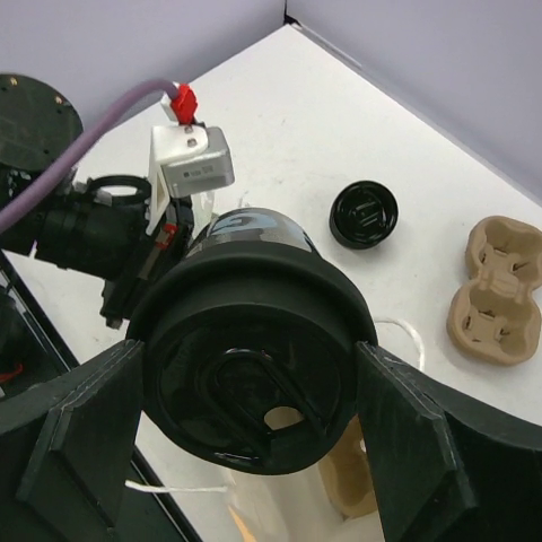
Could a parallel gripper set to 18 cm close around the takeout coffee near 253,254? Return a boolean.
true
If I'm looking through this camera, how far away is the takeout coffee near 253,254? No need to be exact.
14 cm
